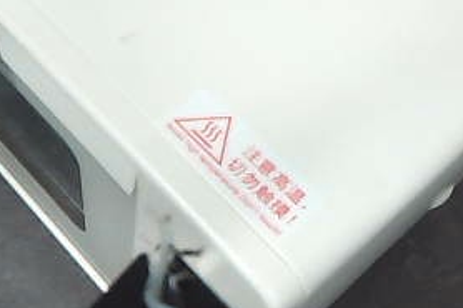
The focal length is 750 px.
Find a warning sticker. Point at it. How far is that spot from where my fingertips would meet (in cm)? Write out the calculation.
Where the fingertips would meet: pixel (160, 272), depth ~ 13.4 cm
Warning sticker: pixel (227, 147), depth ~ 23.3 cm
Forward = object depth - fingertip depth = 23.3 - 13.4 = 9.9 cm
Right of the fingertips ~ 2.1 cm
Down from the fingertips ~ -2.0 cm
Straight-line distance = sqrt(forward**2 + right**2 + down**2) = sqrt(9.9**2 + 2.1**2 + (-2.0)**2) = 10.3 cm
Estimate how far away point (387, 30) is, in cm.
25.9
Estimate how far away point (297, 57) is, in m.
0.251
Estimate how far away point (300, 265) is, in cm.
21.8
